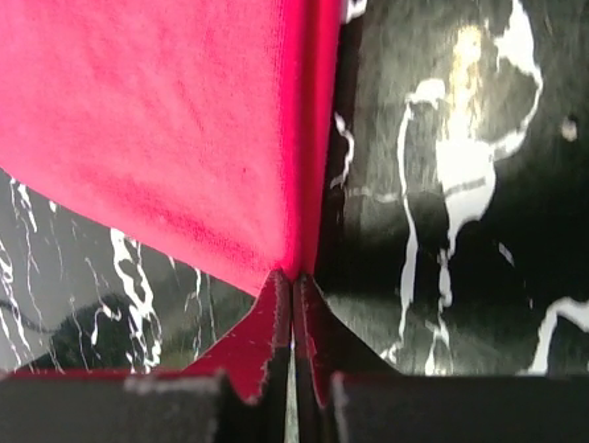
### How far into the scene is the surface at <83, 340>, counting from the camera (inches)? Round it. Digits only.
11

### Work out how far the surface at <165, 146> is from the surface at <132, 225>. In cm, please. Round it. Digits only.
4

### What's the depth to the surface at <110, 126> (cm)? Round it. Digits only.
17

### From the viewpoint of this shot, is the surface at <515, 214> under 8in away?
Yes

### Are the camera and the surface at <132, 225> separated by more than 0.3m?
No

